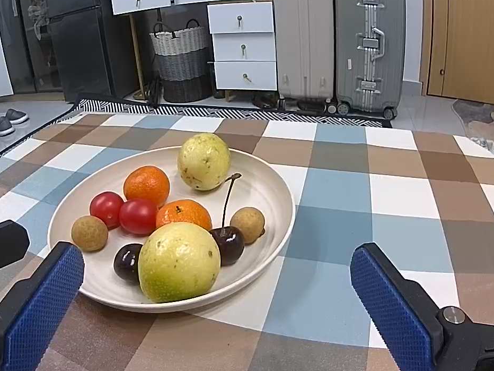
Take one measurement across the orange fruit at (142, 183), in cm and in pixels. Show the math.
Actual size ≈ 4.2 cm
Opposite edges: (125, 179), (169, 189)
Size in the image = √((169 − 125)² + (189 − 179)²) = 45 px
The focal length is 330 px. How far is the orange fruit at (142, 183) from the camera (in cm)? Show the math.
Depth = focal length × actual size ÷ size in the image = 330 × 4.2 ÷ 45 = 30.8 cm
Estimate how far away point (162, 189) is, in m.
0.300
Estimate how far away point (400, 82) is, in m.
1.791
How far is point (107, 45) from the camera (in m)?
2.191
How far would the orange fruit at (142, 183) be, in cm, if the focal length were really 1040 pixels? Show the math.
Depth = focal length × actual size ÷ size in the image = 1040 × 4.2 ÷ 45 = 97.1 cm
